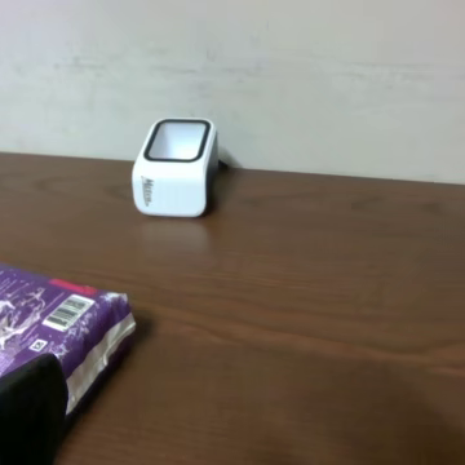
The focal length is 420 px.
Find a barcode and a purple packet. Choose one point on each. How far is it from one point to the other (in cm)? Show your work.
Barcode: at (63, 317), depth ≈ 27.1 cm
Purple packet: at (12, 315), depth ≈ 26.6 cm
Difference across the image ≈ 3.1 cm
Depth difference = 27.1 - 26.6 = 0.5 cm
Distance = sqrt(difference across the image^2 + depth difference^2) = sqrt(3.1^2 + 0.5^2) = 3.1 cm
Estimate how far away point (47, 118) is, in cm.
64.6
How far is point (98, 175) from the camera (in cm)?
61.2
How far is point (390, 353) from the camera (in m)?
0.32
